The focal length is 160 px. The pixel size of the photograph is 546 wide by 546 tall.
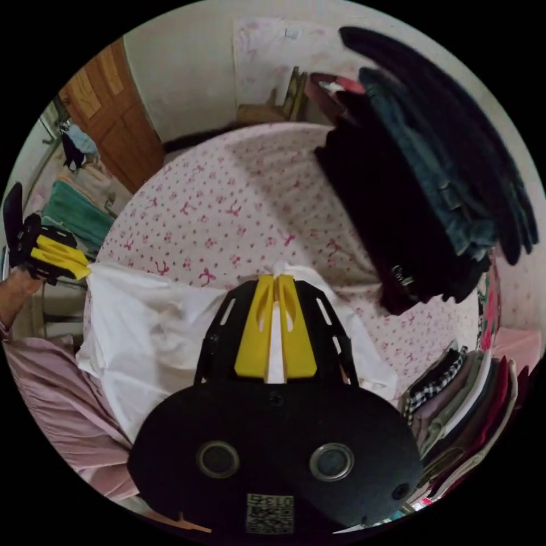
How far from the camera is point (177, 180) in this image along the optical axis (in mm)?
226

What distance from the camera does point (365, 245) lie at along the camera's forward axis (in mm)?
233

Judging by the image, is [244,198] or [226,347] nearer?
[226,347]

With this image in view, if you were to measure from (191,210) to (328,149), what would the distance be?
0.249 metres

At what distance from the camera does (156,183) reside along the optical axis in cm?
22.1

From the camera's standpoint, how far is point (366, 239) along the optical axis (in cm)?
22.7

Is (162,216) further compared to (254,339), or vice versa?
(162,216)

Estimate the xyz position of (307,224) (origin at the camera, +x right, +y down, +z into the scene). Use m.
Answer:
(0.052, -0.081, 0.234)

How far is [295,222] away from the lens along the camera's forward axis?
23.2cm

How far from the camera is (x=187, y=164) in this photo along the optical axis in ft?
0.768

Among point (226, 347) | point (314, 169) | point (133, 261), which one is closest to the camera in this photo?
point (226, 347)

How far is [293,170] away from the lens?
25.1 centimetres

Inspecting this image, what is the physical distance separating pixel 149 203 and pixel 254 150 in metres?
0.220

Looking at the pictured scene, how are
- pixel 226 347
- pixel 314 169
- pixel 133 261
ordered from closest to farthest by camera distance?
1. pixel 226 347
2. pixel 133 261
3. pixel 314 169

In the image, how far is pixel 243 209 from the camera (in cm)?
22.7

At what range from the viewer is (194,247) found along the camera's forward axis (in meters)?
0.210

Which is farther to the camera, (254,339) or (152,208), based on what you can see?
(152,208)

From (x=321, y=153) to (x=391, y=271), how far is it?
0.237 metres

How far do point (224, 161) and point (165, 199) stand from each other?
0.128 metres

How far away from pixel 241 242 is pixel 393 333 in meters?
0.292

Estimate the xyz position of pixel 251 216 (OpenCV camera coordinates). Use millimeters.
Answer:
(-34, -91, 226)

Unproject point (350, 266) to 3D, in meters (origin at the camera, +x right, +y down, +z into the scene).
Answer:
(0.117, -0.016, 0.228)

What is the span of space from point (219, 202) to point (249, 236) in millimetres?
79
